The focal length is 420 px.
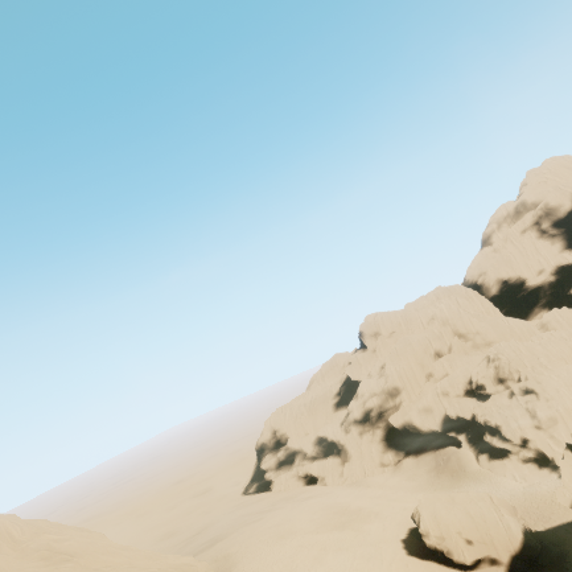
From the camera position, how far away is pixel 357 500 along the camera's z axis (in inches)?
2278

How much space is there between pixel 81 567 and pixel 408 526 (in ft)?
114

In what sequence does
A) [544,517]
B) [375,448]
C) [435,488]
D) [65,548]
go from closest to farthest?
1. [65,548]
2. [544,517]
3. [435,488]
4. [375,448]

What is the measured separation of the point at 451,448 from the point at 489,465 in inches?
354

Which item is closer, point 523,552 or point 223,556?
point 523,552

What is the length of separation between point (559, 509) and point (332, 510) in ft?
85.3

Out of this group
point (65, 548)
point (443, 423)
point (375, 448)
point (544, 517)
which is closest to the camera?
point (65, 548)

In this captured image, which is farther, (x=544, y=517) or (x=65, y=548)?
(x=544, y=517)

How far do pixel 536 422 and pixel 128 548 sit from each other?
48406mm

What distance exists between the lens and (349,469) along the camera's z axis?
2910 inches

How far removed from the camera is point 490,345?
7999 centimetres

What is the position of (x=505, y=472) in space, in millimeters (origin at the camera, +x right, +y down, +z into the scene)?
(27121, 23509, 51258)

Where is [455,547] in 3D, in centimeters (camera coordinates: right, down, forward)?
(1481, 2320, 3536)

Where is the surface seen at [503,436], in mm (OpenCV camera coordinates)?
(28119, 19944, 54004)

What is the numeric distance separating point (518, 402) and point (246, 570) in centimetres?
4051

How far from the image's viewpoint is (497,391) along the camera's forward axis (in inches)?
2405

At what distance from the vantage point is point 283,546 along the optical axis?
4470cm

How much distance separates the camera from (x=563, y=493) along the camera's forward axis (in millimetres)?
28744

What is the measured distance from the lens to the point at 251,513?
239 feet

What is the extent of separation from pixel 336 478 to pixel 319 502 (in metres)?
16.0

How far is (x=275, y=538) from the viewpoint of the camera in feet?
156

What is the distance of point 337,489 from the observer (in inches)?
2761
